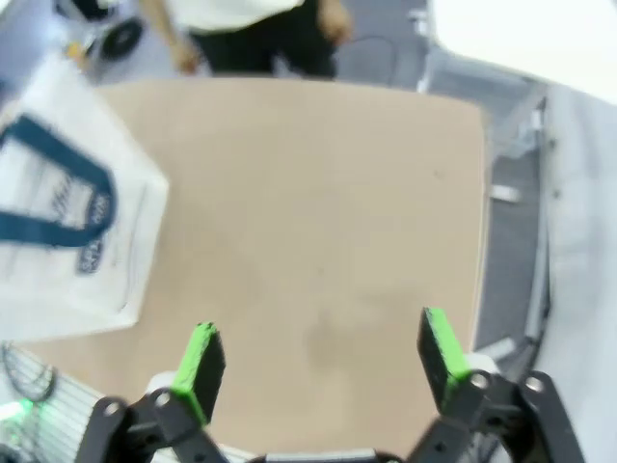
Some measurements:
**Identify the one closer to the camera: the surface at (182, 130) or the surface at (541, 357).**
the surface at (182, 130)

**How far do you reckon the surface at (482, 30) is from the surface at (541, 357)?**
~1.309 m

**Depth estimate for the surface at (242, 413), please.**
~0.449 m

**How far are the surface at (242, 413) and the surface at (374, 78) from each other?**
~1.718 m

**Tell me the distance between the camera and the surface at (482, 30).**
~0.598 m

